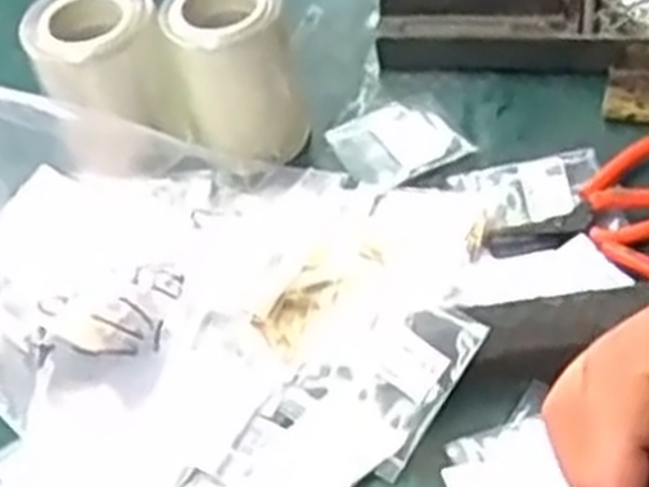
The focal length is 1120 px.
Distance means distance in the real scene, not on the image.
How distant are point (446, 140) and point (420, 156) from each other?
14 millimetres

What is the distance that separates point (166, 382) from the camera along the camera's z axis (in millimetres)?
395

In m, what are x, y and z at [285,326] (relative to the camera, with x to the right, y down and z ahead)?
(-0.014, 0.030, 0.399)

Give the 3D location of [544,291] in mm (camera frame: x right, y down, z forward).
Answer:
(77, 17, 391)

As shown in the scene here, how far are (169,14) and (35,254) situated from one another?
0.366 feet

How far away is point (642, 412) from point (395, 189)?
0.697 feet

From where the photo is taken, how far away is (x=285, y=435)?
37.2cm

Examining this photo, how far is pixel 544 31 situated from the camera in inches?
18.83

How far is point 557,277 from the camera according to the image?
0.396 meters

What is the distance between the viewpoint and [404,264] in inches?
16.18

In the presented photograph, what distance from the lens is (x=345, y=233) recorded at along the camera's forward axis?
42.5 centimetres

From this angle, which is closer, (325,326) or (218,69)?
(325,326)

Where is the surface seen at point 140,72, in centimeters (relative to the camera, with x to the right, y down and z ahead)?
(-7.0, -6.4, 44.2)

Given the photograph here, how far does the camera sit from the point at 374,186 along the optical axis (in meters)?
0.451

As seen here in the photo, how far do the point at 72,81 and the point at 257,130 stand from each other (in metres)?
0.073

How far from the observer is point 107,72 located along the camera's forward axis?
1.441 feet

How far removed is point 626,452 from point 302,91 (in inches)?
10.60

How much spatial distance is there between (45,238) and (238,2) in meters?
0.127

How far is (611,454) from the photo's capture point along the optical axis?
24.9 centimetres
